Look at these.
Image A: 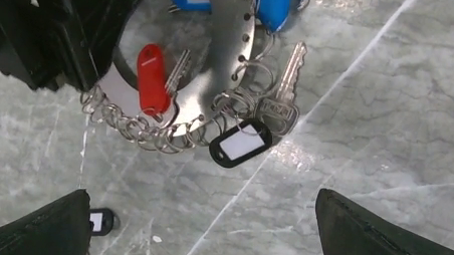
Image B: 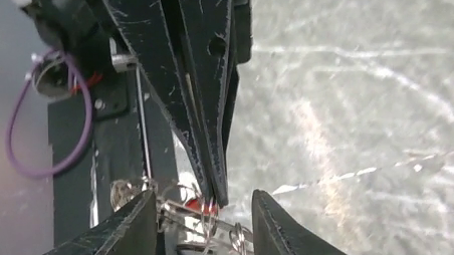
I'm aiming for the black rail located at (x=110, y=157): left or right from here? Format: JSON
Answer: {"answer": "left"}
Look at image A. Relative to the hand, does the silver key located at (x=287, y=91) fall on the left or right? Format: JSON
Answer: {"answer": "right"}
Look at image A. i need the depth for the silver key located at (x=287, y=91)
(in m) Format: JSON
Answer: {"answer_m": 0.226}
